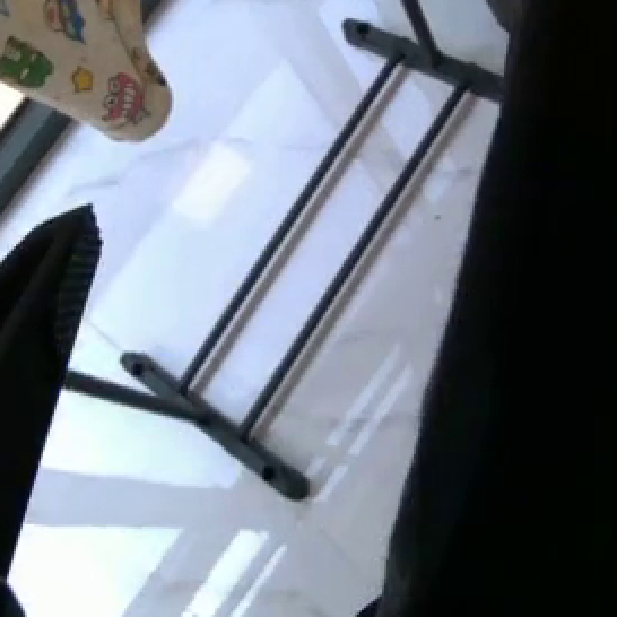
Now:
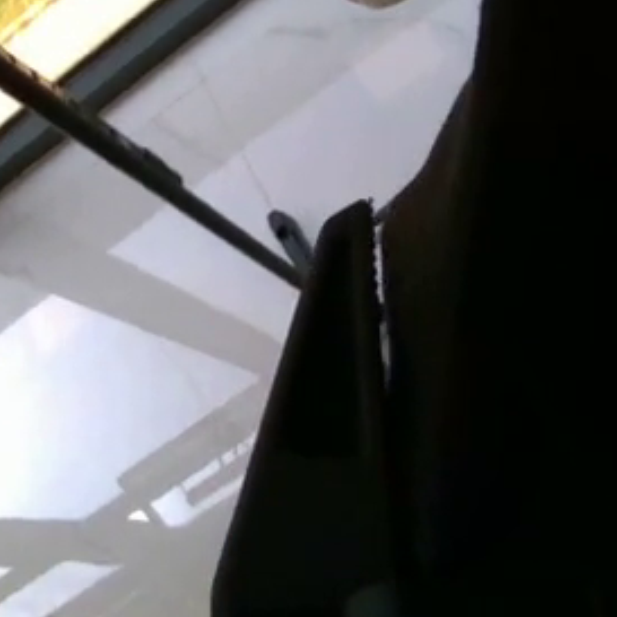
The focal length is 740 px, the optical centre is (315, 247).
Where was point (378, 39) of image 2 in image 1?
[184, 171]
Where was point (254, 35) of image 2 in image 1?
[58, 201]
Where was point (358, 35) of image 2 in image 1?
[157, 172]
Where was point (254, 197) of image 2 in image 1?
[106, 350]
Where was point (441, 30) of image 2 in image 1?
[236, 145]
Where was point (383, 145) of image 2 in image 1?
[210, 261]
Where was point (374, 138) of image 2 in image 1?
[200, 257]
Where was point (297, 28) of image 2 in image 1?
[96, 182]
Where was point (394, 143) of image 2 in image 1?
[220, 255]
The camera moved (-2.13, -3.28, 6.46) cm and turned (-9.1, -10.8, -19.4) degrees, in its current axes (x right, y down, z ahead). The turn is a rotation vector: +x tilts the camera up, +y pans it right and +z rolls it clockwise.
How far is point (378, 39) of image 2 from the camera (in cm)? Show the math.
In image 1: (184, 171)
Lens distortion: small
Corrected for the turn = (184, 171) rotated by (9.1, 10.8, 19.4) degrees = (374, 36)
Parallax in x = 374 - 378 = -4 px, too small to triangulate
Depth: about 142.0 cm
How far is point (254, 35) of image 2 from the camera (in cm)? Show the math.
In image 1: (58, 201)
Lens distortion: small
Corrected for the turn = (58, 201) rotated by (9.1, 10.8, 19.4) degrees = (247, 28)
Parallax in x = 247 - 254 = -7 px, too small to triangulate
Depth: about 150.2 cm
